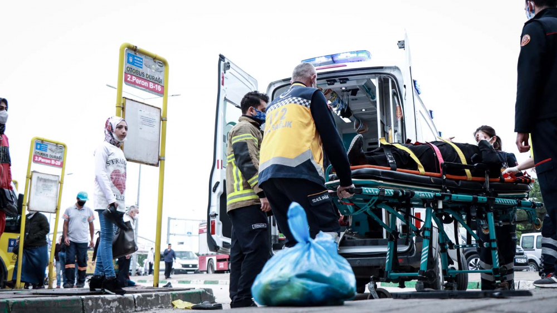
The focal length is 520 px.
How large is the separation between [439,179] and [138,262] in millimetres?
61923

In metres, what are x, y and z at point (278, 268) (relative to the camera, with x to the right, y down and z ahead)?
(0.00, 0.50, 2.32)

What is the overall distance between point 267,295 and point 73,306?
290 cm

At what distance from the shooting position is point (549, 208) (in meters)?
3.26

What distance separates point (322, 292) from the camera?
7.36 feet

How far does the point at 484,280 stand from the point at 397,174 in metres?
1.72

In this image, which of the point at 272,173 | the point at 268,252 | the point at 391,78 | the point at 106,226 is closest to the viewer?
the point at 272,173

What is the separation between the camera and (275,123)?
353 centimetres

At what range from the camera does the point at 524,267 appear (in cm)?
1986

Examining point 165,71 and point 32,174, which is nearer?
point 165,71

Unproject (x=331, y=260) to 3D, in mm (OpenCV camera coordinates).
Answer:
(239, 473, 2354)

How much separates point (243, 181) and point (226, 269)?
81.2 ft

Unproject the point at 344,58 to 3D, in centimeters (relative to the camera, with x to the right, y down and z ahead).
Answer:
(81, -120, 636)

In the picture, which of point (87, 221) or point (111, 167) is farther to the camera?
point (87, 221)

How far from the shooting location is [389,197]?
4328 millimetres

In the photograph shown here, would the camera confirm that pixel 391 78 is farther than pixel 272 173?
Yes

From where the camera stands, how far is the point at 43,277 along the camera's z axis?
995cm

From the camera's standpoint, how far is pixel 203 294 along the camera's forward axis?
6289 mm

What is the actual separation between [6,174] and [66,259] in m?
5.70

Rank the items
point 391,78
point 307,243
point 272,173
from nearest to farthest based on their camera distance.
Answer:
point 307,243, point 272,173, point 391,78

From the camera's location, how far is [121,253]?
5.59 meters

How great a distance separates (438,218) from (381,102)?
2.70 m

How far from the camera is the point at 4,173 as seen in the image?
495 centimetres
